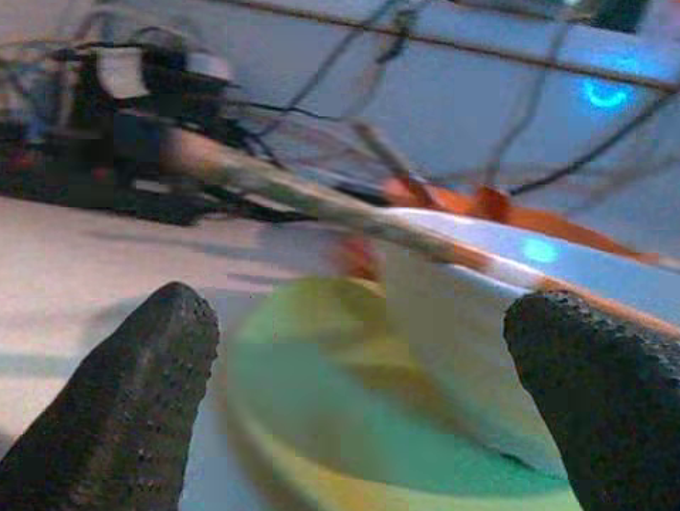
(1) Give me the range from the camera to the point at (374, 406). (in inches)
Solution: 7.7 in or so.
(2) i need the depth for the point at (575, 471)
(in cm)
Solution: It's 8.3 cm away.
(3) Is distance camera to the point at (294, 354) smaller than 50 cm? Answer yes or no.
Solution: yes
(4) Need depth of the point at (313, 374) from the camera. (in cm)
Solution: About 20.6 cm.
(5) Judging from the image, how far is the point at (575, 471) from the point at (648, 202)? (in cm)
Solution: Best guess: 56.6 cm.
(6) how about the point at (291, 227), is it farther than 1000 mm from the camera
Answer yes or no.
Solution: no
